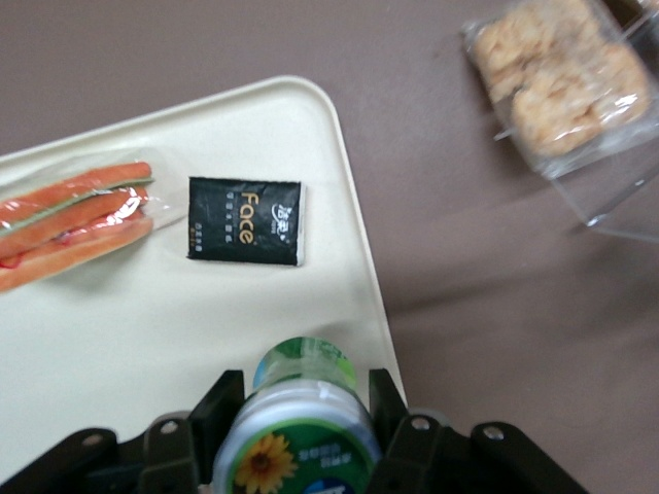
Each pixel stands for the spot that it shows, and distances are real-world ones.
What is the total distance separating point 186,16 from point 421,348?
280 mm

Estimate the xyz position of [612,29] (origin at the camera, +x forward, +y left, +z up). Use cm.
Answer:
(21.2, -15.0, 11.8)

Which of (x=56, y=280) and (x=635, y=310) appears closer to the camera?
(x=635, y=310)

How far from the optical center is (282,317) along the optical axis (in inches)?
11.11

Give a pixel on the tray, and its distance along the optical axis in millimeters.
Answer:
[135, 340], 292 millimeters

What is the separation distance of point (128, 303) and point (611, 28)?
349mm

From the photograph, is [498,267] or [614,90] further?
[498,267]

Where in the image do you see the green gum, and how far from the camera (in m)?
[298, 432], 0.119 m

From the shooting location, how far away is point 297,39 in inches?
10.42

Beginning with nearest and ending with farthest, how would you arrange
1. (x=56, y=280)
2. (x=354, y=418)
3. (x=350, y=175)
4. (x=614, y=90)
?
(x=354, y=418), (x=614, y=90), (x=350, y=175), (x=56, y=280)

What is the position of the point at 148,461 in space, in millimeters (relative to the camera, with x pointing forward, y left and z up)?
(90, 43, -49)

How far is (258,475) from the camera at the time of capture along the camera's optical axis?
0.119m

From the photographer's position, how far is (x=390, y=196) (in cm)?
27.0

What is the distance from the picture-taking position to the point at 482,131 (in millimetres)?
261

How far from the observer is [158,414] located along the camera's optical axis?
0.297 meters

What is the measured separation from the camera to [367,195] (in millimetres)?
271

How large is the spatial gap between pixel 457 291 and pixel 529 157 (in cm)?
10.0

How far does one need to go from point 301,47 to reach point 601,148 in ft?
0.628

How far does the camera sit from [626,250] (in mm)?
262
